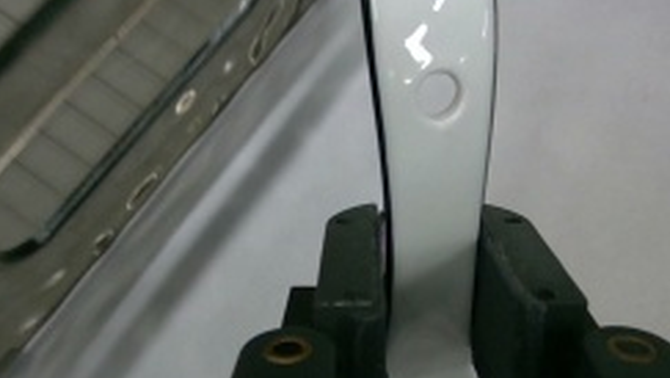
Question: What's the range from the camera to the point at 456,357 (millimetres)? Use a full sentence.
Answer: Looking through the camera, the point at 456,357 is about 92 mm away.

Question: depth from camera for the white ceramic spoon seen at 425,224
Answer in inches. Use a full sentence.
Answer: Seen from the camera, the white ceramic spoon seen at 425,224 lies at a depth of 3.6 in.

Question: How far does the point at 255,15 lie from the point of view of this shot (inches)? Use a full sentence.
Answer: In this image, the depth of the point at 255,15 is roughly 5.8 in.

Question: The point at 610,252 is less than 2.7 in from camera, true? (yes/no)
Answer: No.

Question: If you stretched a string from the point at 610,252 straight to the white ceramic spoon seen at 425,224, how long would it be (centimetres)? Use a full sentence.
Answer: The distance of the point at 610,252 from the white ceramic spoon seen at 425,224 is about 9.3 cm.

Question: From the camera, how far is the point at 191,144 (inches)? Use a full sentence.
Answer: The camera is separated from the point at 191,144 by 6.5 in.

